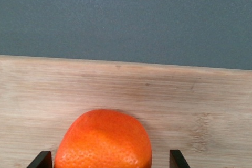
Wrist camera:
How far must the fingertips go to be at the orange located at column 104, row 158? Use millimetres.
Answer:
The fingertips are 46mm from the orange located at column 104, row 158.
